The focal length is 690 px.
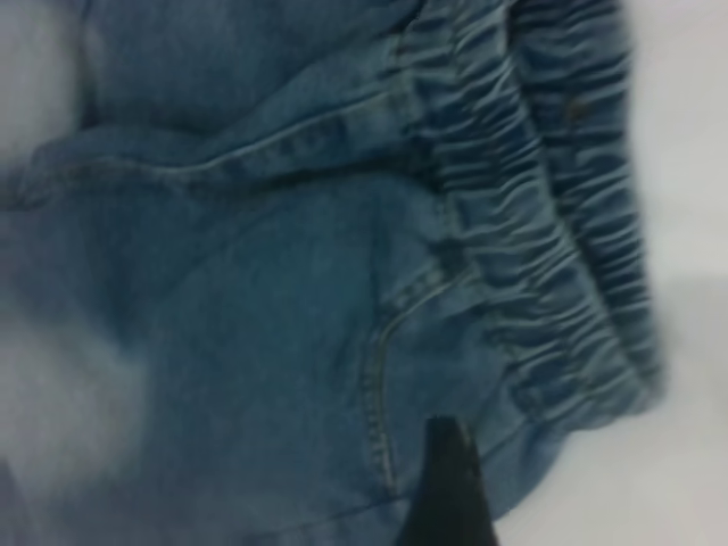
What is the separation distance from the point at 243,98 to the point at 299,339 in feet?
0.357

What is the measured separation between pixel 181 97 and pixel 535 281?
0.190 m

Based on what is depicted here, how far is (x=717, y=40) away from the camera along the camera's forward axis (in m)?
0.225

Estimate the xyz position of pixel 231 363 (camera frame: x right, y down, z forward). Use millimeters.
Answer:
(-61, 40, 332)

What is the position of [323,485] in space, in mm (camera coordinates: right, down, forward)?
(-15, 93, 314)

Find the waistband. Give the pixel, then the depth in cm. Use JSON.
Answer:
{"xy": [535, 204], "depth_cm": 24.0}

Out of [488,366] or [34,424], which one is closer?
[488,366]

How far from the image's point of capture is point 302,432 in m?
0.317

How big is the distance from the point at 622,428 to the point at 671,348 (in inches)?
1.36

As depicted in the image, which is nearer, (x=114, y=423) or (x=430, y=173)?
(x=430, y=173)

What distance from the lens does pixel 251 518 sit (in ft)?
1.117

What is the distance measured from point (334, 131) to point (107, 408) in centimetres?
21.3

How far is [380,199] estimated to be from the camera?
0.272 meters

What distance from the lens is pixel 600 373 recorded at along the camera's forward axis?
236 mm

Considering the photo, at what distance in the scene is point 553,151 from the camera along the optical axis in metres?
0.241

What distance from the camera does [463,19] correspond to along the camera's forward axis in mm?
242

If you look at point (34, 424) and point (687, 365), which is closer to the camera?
point (687, 365)

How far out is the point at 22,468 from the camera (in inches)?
16.95
